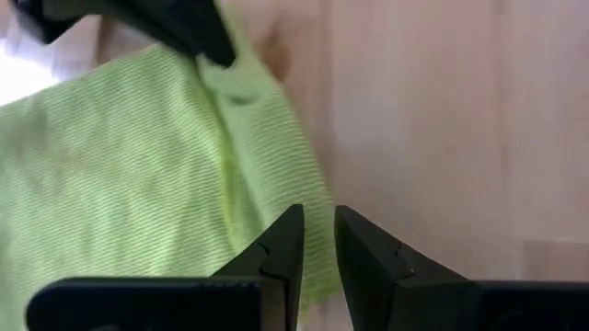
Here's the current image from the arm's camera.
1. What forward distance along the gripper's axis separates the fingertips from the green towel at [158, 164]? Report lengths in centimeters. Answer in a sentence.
In the gripper's forward direction, the gap from the tips to the green towel measures 5.0 centimeters.
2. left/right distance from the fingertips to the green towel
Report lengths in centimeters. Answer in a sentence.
The left/right gap between the gripper fingers and the green towel measures 8.3 centimeters to the left.
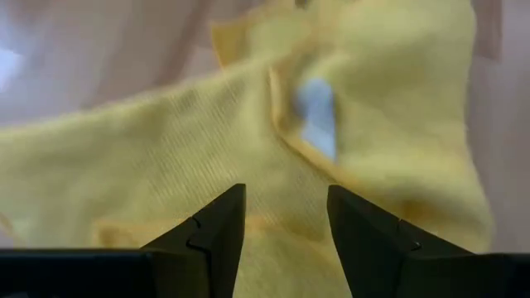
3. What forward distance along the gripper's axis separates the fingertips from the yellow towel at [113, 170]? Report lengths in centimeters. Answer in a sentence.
In the gripper's forward direction, the gap from the tips to the yellow towel measures 2.6 centimeters.
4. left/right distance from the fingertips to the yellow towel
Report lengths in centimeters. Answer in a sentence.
The left/right gap between the gripper fingers and the yellow towel measures 8.8 centimeters to the left.
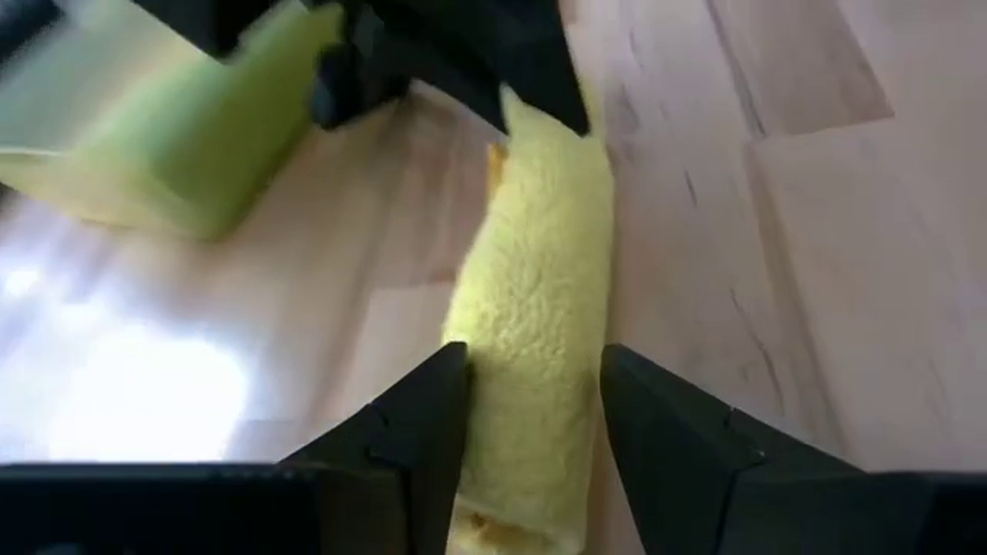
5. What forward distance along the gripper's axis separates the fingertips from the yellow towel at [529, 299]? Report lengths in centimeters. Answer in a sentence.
In the gripper's forward direction, the gap from the tips to the yellow towel at [529, 299] measures 1.2 centimeters.
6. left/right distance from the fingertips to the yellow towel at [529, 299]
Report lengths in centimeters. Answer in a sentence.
The left/right gap between the gripper fingers and the yellow towel at [529, 299] measures 0.3 centimeters to the left.
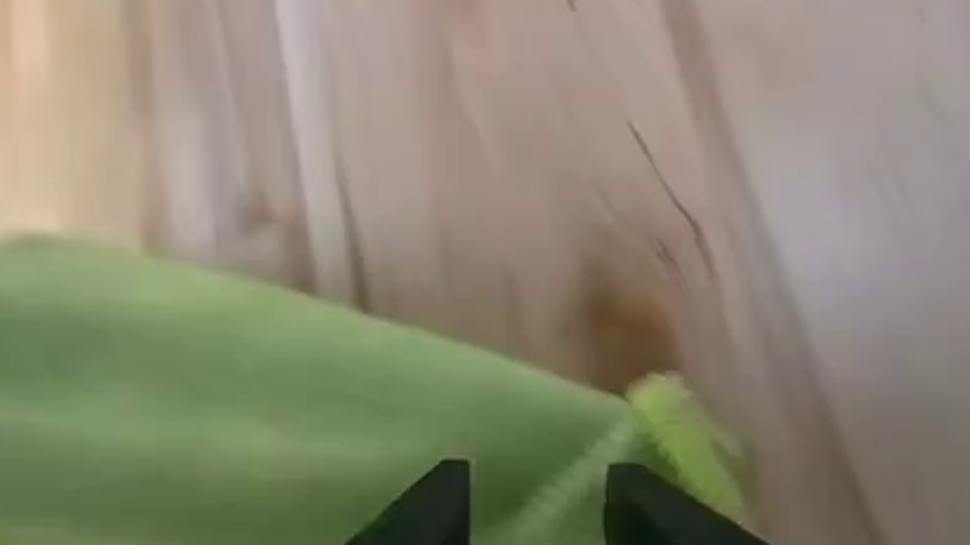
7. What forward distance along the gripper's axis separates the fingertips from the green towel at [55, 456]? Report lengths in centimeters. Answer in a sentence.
In the gripper's forward direction, the gap from the tips to the green towel measures 2.4 centimeters.
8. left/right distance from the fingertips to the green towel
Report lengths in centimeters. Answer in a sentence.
The left/right gap between the gripper fingers and the green towel measures 8.6 centimeters to the left.
